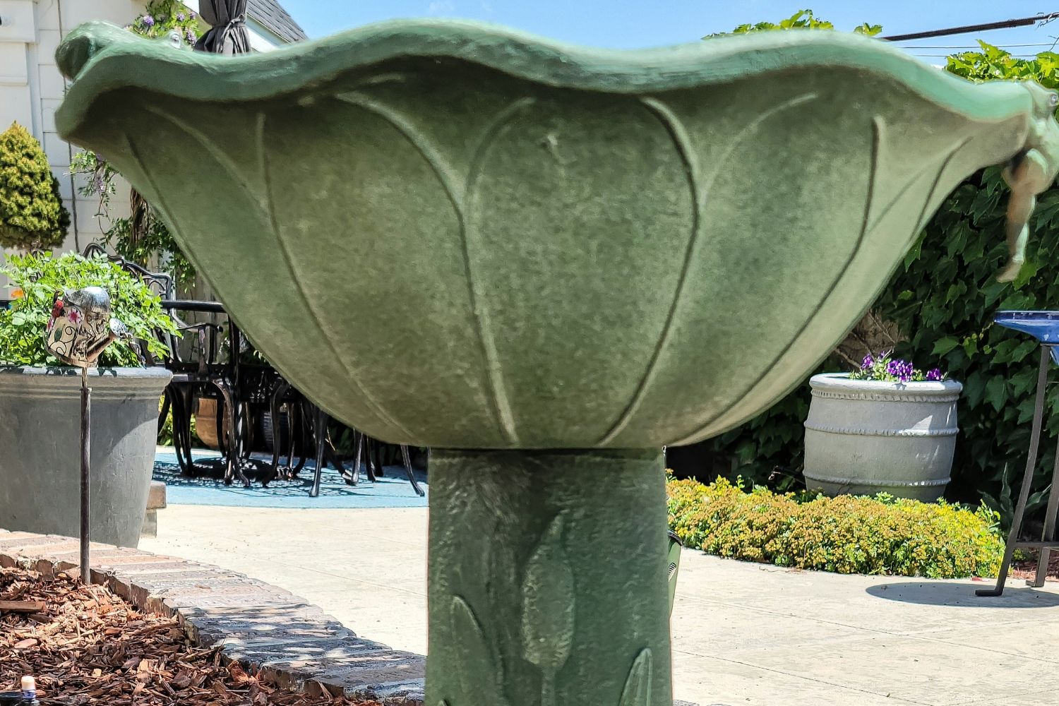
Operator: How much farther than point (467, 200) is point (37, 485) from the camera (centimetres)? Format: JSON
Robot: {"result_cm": 270}
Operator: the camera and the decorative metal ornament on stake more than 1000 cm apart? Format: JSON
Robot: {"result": false}
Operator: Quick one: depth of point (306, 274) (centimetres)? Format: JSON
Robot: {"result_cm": 248}
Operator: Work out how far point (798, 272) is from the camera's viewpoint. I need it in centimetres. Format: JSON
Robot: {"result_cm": 246}
